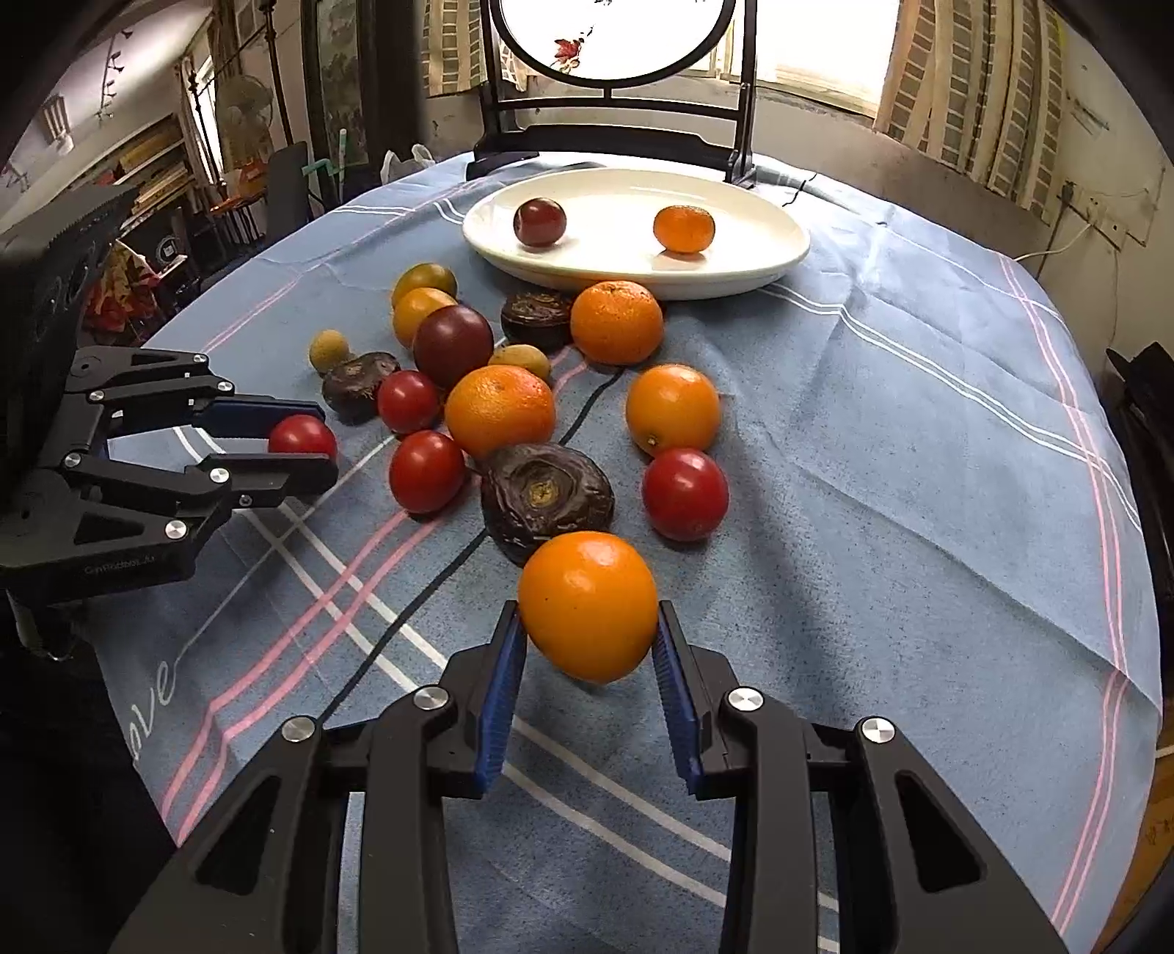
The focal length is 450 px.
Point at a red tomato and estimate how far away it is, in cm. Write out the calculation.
Pixel: (687, 492)
Endpoints: (685, 448), (685, 541)
Apparent size = 541 - 448 = 93 px
Physical size: about 3.1 cm
Depth = focal length * physical size / apparent size = 450 * 3.1 / 93 = 15.0 cm
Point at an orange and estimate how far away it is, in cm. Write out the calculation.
Pixel: (585, 591)
Endpoints: (537, 550), (643, 656)
Apparent size = sqrt((643 - 537)^2 + (656 - 550)^2) = 150 px
Physical size: about 3.7 cm
Depth = focal length * physical size / apparent size = 450 * 3.7 / 150 = 11.1 cm
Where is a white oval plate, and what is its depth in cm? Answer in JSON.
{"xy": [609, 207], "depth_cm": 34.7}
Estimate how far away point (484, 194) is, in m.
0.397
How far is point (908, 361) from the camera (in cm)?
22.6
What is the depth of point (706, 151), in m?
0.396
